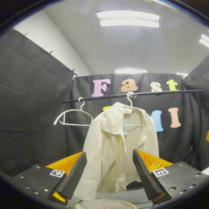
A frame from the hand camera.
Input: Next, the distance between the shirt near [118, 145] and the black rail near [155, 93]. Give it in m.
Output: Roughly 0.371 m.
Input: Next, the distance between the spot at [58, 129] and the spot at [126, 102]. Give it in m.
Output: Roughly 0.973 m.
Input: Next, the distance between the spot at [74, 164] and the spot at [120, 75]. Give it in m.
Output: Roughly 1.479 m.
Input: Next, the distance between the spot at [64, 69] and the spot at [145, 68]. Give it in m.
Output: Roughly 2.462 m.
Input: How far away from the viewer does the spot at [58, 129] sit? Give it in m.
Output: Roughly 1.052 m.
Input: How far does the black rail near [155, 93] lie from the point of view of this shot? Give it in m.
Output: Roughly 0.467 m.
